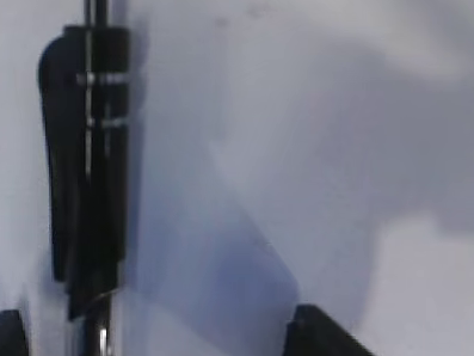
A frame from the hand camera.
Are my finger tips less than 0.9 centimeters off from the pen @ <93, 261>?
No
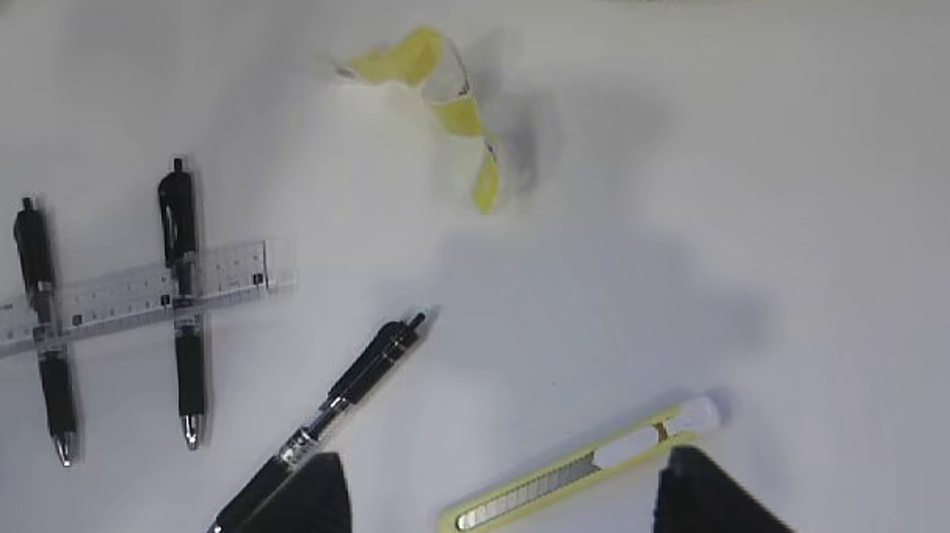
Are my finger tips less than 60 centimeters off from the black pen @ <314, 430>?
Yes
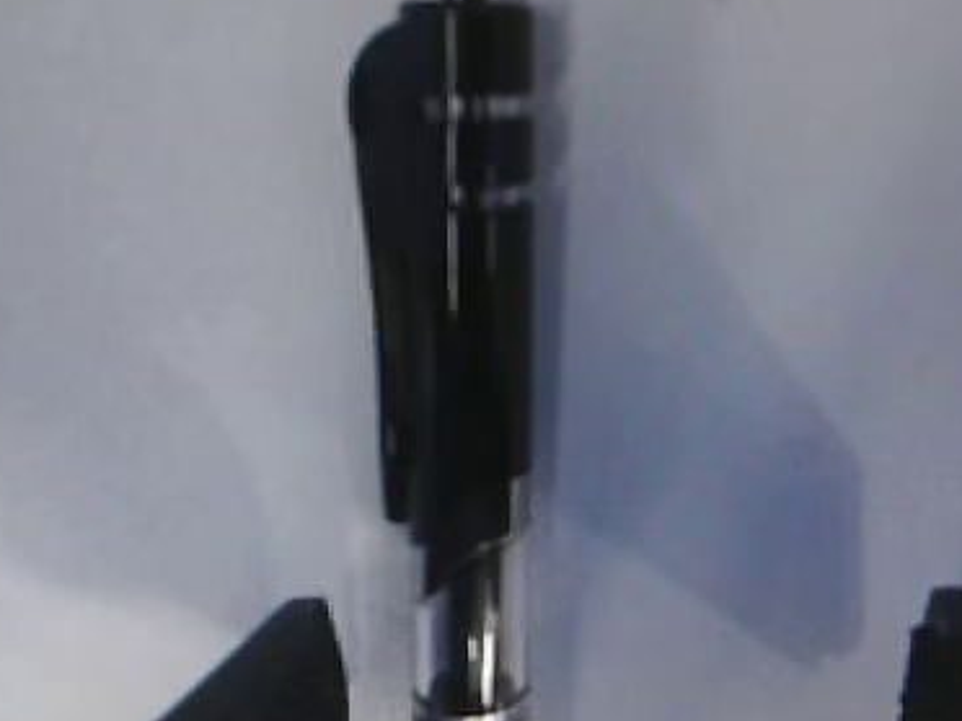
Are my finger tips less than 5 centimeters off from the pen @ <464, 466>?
Yes
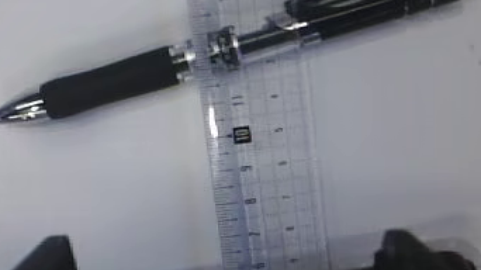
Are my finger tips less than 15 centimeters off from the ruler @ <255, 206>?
Yes
